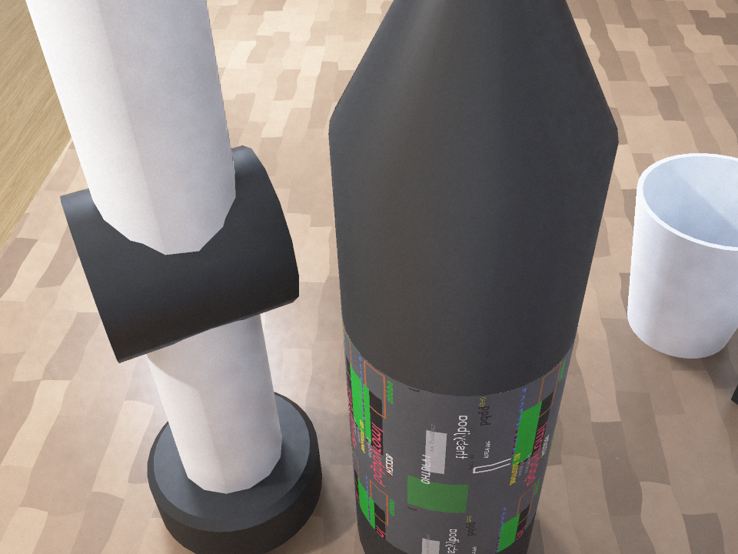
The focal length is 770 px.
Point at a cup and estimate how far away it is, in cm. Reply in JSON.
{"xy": [679, 266], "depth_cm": 41.7}
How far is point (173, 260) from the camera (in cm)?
26.8
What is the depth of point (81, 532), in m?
0.396
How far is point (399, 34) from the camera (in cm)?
20.6
